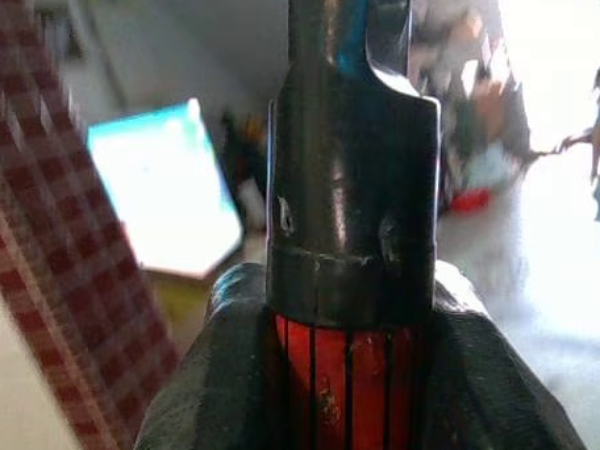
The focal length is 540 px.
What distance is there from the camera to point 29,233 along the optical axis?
21.94 inches

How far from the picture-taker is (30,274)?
0.549 m

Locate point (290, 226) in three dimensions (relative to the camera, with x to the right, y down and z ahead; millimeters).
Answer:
(-1, 0, 70)

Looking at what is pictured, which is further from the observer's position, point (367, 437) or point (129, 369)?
point (129, 369)

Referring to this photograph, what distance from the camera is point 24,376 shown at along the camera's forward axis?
25.01 inches

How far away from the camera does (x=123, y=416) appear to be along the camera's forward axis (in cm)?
60.9

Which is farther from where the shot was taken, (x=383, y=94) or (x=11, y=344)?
(x=11, y=344)

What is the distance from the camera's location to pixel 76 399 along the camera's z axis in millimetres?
584

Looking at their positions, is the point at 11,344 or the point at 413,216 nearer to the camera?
the point at 413,216

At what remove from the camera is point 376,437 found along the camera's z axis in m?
0.071

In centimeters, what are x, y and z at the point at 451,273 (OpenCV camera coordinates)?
(2.3, 0.7, 8.3)

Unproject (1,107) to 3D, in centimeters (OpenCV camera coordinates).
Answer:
(-30.8, -12.1, 56.1)

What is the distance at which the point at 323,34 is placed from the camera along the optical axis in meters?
0.066

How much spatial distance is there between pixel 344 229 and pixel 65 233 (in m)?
0.595

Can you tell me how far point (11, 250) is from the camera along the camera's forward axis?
21.64 inches

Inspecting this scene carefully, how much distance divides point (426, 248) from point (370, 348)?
0.015 m

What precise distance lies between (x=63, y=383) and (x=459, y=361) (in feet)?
1.991

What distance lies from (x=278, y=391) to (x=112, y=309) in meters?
0.611

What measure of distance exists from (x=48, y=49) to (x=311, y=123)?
2.241 ft

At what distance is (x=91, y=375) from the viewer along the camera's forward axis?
581 millimetres
